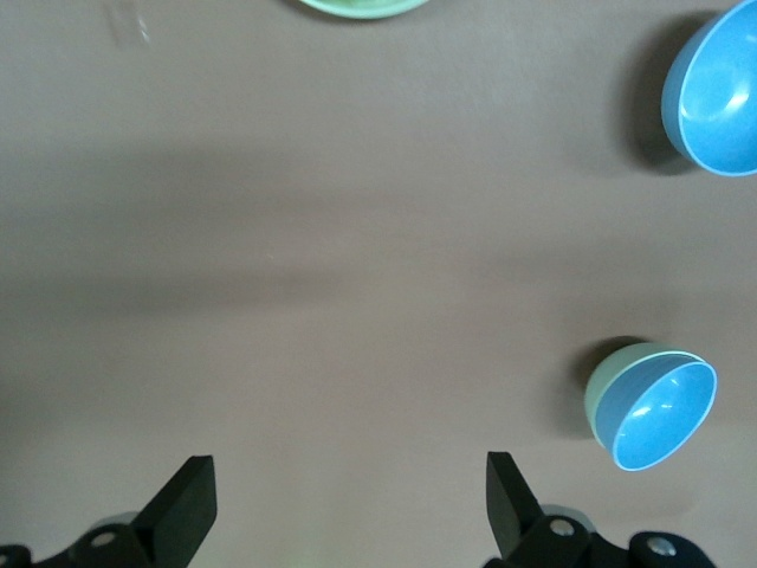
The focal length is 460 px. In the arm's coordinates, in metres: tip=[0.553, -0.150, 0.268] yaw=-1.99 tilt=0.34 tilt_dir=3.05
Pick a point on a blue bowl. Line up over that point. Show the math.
Blue bowl: pixel (711, 83)
Where the gripper would land: (335, 234)
Gap right in the image ≈ 0.331 m
Gap up in the image ≈ 0.124 m
Image right, in the arm's axes = (cos(yaw), sin(yaw)) = (cos(-1.99), sin(-1.99)) = (-0.407, -0.913)
Image up, in the arm's axes = (-sin(yaw), cos(yaw)) = (0.913, -0.407)
Move = gap right × image right + gap up × image up = 0.331 × (-0.407, -0.913) + 0.124 × (0.913, -0.407) = (-0.022, -0.353) m
New position = tip + move = (0.553, -0.150) + (-0.022, -0.353) = (0.531, -0.503) m
Distance to move = √((-0.022)² + (-0.353)²) = 0.354 m
Lined up before the move (within 0.02 m)? 0.354 ≥ 0.02, so no
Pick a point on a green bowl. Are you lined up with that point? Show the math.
Green bowl: pixel (627, 357)
Where the gripper would land: (335, 234)
Gap right in the image ≈ 0.291 m
Gap up in the image ≈ -0.134 m
Image right, in the arm's axes = (cos(yaw), sin(yaw)) = (cos(-1.99), sin(-1.99)) = (-0.407, -0.913)
Image up, in the arm's axes = (-sin(yaw), cos(yaw)) = (0.913, -0.407)
Move = gap right × image right + gap up × image up = 0.291 × (-0.407, -0.913) + (-0.134) × (0.913, -0.407) = (-0.241, -0.211) m
New position = tip + move = (0.553, -0.150) + (-0.241, -0.211) = (0.312, -0.361) m
Distance to move = √((-0.241)² + (-0.211)²) = 0.320 m
Lined up (within 0.02 m)? 0.320 ≥ 0.02, so no
